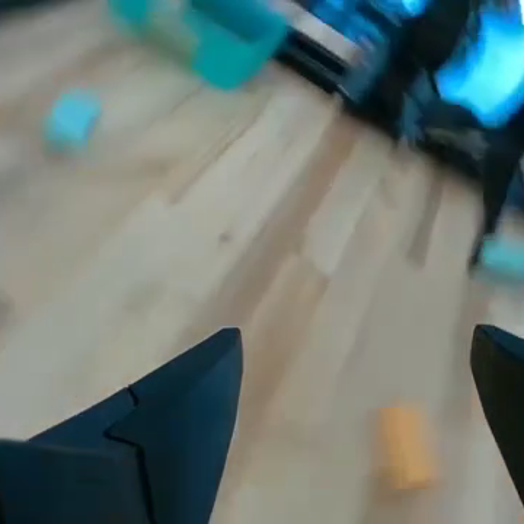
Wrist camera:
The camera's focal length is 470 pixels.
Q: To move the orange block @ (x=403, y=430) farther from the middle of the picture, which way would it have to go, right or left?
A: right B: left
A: A: right
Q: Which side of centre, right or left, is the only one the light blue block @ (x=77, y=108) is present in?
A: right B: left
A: B: left
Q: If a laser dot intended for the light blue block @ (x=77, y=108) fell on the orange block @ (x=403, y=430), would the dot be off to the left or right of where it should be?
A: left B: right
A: B: right
